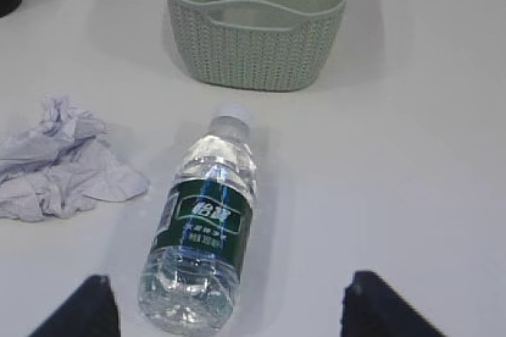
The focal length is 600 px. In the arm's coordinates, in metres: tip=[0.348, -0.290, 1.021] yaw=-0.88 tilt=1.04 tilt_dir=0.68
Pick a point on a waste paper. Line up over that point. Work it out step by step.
Waste paper: pixel (50, 176)
Where the gripper would land: below the image
Offset right in the image ≈ -0.114 m
Offset up in the image ≈ 0.193 m
Image right, in the arm's axes = (cos(yaw), sin(yaw)) = (cos(-0.88), sin(-0.88)) = (0.637, -0.771)
Image up, in the arm's axes = (-sin(yaw), cos(yaw)) = (0.771, 0.637)
Move = offset right × image right + offset up × image up = -0.114 × (0.637, -0.771) + 0.193 × (0.771, 0.637) = (0.076, 0.211) m
Target = tip + move = (0.348, -0.290) + (0.076, 0.211) = (0.424, -0.079) m
Distance to move = √(0.076² + 0.211²) = 0.224 m
Lined up before moving (within 0.02 m)? 0.224 ≥ 0.02, so no
